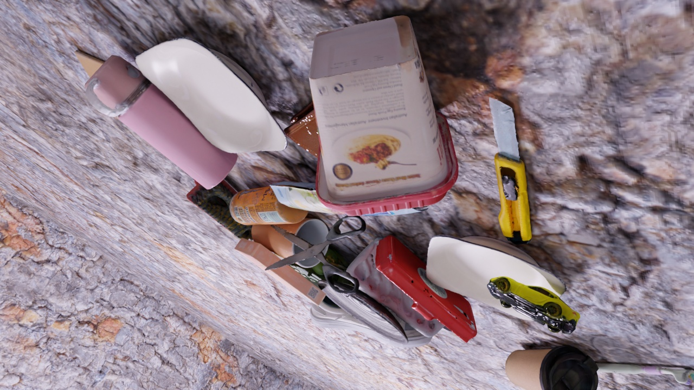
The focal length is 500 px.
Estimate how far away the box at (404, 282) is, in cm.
74.2
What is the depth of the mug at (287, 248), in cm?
81.8
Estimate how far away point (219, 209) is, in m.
0.826
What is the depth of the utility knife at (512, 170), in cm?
48.0
